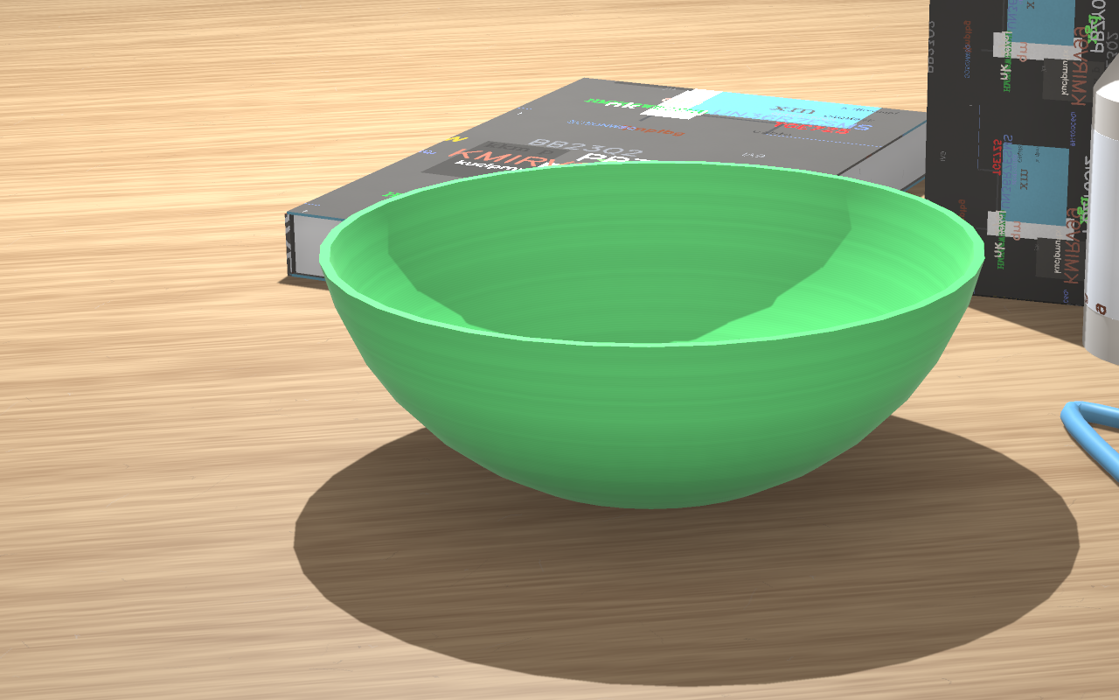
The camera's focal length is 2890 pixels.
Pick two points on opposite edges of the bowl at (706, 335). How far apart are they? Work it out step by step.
Actual span ≈ 16.8 cm
Edge pixels: (350, 335), (952, 335)
Span in pixels = 952 - 350 = 602 px
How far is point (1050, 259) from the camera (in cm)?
99.6
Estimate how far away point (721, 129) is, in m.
1.145
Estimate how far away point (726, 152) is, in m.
1.109
